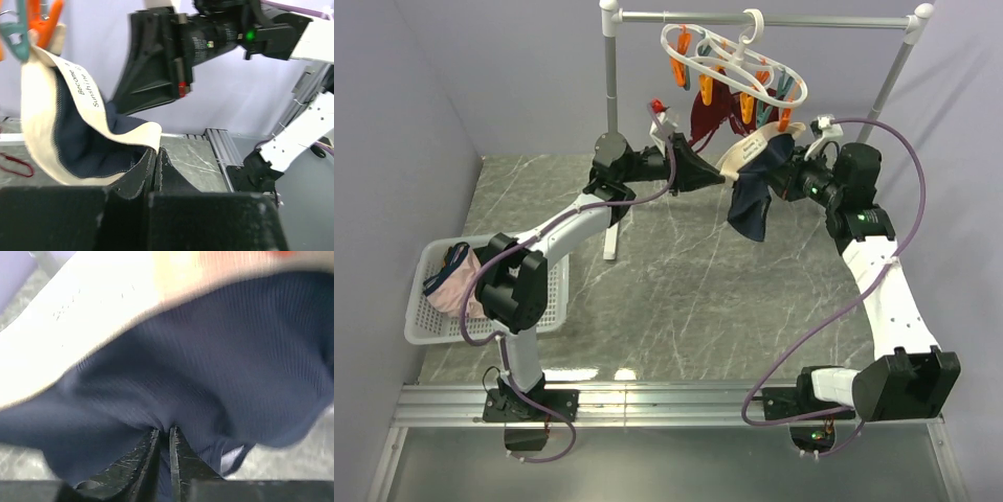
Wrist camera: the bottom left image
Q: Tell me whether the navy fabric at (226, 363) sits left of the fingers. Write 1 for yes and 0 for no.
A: 0
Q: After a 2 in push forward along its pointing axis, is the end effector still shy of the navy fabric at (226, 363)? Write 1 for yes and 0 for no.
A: 0
